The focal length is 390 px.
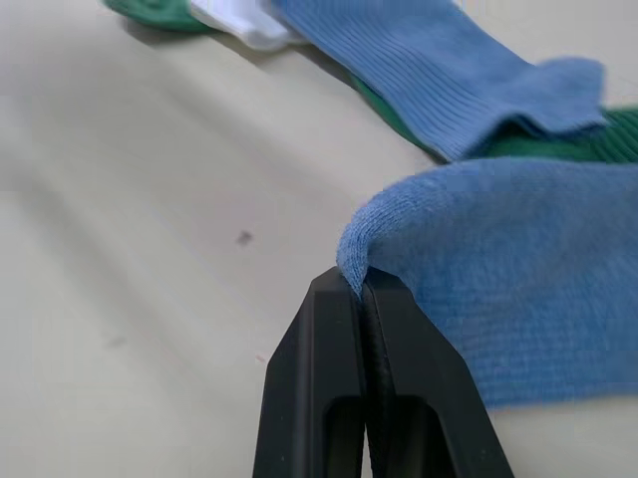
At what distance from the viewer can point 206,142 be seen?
7.35 inches

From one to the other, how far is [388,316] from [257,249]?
92 mm

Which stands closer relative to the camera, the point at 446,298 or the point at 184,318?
the point at 446,298

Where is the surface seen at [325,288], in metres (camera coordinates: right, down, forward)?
(0.001, 0.010, 0.078)

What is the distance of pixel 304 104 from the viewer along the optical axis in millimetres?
201

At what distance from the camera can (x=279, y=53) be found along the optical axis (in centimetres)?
22.5

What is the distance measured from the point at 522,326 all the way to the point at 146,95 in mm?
206

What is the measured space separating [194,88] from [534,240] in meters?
0.181

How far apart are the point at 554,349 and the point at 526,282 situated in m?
0.022

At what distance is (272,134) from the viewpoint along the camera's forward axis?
18.9cm

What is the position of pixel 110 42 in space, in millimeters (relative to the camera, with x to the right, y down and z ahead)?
(-127, -118, 234)

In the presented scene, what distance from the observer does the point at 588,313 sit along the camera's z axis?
0.390ft

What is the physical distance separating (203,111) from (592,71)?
0.185 metres

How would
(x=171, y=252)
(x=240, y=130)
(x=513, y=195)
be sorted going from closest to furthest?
(x=513, y=195)
(x=171, y=252)
(x=240, y=130)

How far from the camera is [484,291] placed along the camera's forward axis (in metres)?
0.111

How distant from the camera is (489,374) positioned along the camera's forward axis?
0.361 ft

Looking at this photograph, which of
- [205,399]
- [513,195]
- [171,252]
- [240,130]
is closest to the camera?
[513,195]

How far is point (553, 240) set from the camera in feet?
0.374

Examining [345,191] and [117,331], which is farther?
[345,191]

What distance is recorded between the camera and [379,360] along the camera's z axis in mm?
65

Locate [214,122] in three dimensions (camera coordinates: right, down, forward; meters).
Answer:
(-0.052, -0.056, 0.194)

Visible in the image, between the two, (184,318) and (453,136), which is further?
(453,136)

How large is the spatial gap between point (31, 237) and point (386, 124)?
165mm
